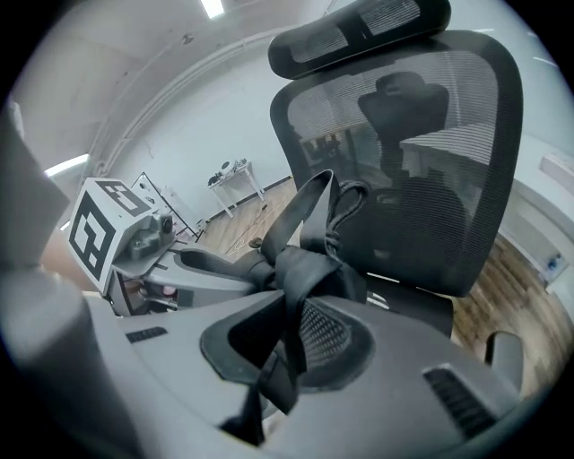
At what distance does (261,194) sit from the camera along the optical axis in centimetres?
255.1

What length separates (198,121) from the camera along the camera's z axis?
1.85 m

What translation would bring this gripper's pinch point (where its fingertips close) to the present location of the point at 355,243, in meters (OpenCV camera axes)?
(0.173, -0.011, 0.220)

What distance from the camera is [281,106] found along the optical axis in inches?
10.84

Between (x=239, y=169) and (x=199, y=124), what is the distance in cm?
128.5

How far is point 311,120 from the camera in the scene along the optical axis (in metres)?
0.25

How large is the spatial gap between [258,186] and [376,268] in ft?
9.21

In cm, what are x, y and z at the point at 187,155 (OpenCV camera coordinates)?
(-208.2, -144.8, 215.6)

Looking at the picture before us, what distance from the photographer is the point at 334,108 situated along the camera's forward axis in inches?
8.25

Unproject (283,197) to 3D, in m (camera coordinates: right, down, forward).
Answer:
(-0.117, -0.497, 2.253)

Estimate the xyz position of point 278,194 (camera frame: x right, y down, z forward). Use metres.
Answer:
(-0.228, -0.613, 2.462)

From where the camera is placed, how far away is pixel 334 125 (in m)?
0.23

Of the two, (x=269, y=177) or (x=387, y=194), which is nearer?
(x=387, y=194)

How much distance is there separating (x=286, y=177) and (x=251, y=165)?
2.520ft

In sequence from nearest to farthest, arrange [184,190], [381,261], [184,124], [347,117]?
[347,117]
[381,261]
[184,124]
[184,190]

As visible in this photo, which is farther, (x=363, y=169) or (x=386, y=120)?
(x=363, y=169)

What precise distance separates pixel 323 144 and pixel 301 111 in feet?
0.32

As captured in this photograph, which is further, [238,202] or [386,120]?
[238,202]

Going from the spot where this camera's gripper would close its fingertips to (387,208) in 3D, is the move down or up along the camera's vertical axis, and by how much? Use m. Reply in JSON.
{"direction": "up", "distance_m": 0.090}

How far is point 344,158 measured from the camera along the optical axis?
0.25 m

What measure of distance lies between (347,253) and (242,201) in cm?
286.8

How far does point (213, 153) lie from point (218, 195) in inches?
33.75

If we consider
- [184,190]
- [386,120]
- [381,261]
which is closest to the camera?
[386,120]

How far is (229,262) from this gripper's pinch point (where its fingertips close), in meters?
0.09

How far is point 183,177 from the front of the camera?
2.38m

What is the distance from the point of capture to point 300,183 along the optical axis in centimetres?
35.6

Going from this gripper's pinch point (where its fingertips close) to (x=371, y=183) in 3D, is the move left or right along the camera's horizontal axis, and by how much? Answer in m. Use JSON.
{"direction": "right", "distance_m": 0.166}
